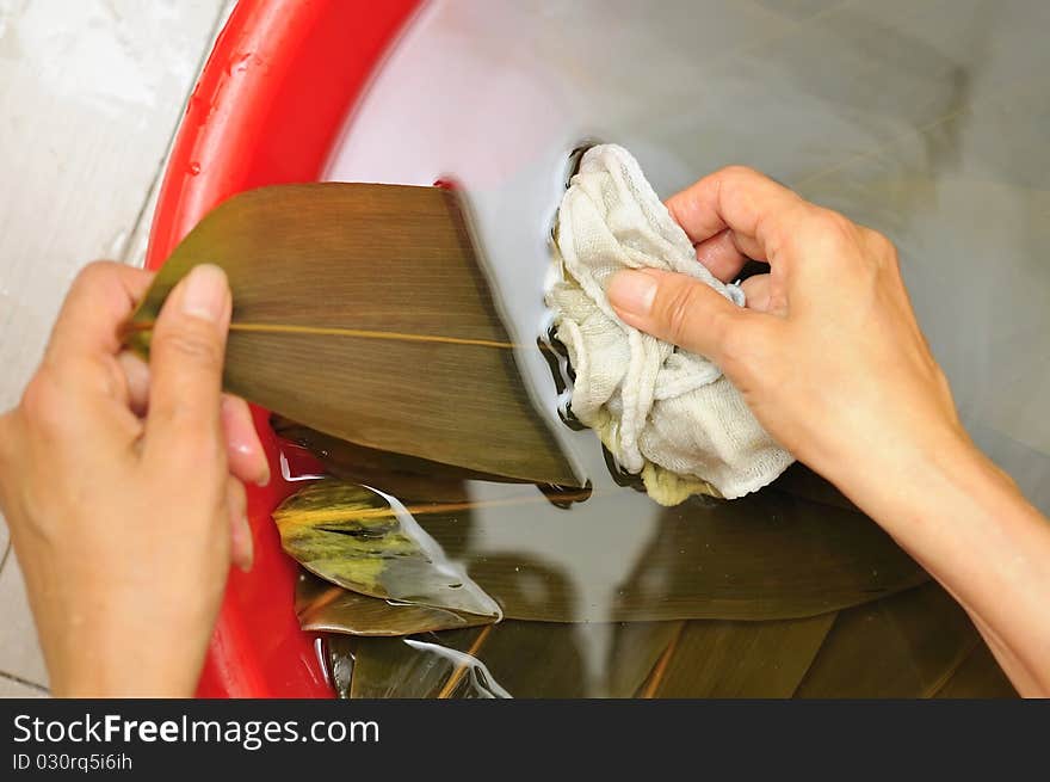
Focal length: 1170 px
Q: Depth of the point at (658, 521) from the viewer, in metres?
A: 0.416 metres
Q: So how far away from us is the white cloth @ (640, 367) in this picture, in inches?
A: 14.5 inches
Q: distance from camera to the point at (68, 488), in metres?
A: 0.288 metres
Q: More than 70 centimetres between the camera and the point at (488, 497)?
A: no
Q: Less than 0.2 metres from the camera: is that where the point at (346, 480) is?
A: no
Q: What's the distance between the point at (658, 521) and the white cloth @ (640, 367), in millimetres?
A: 72 millimetres
